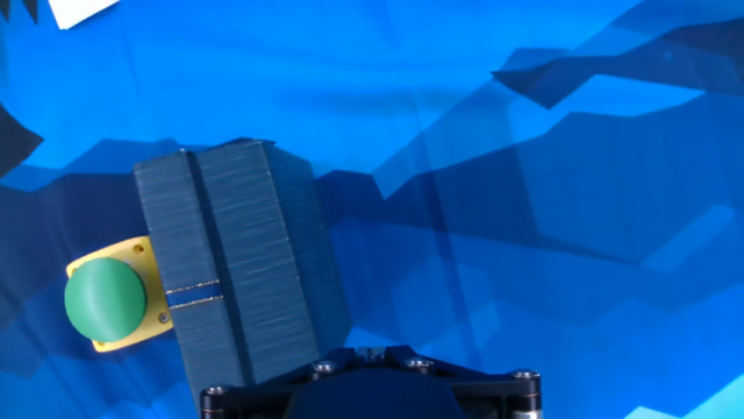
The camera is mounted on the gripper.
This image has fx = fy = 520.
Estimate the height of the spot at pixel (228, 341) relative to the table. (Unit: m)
0.151 metres
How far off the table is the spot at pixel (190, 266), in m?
0.151 metres
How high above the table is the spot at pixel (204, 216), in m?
0.149 metres
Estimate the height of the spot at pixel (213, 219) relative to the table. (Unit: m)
0.146 metres
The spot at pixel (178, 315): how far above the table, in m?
0.152 metres
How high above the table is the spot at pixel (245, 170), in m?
0.143 metres
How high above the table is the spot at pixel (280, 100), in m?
0.000 metres
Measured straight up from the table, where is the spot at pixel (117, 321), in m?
0.089 metres
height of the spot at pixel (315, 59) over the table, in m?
0.000 metres
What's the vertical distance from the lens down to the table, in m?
0.425 metres
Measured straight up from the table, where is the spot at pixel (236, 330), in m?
0.148 metres
